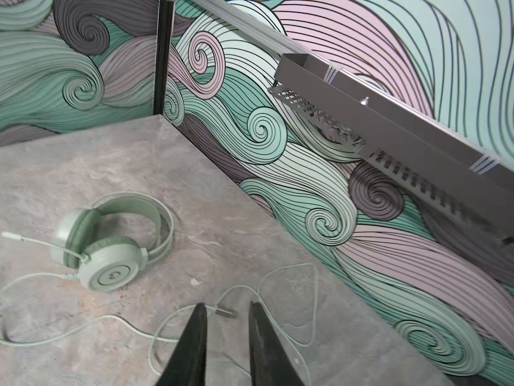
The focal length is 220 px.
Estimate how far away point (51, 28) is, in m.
0.526
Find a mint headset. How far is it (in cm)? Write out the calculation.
Pixel: (110, 260)
Endpoints: (81, 207), (110, 291)
Size in pixels = sqrt((110 - 81)^2 + (291 - 207)^2) = 89 px
Physical size: about 15.4 cm
Distance = focal length * physical size / size in pixels = 220 * 15.4 / 89 = 38.1 cm
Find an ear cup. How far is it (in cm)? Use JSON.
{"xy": [84, 227], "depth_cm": 38.2}
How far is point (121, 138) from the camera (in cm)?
70.0
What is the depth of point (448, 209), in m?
0.299
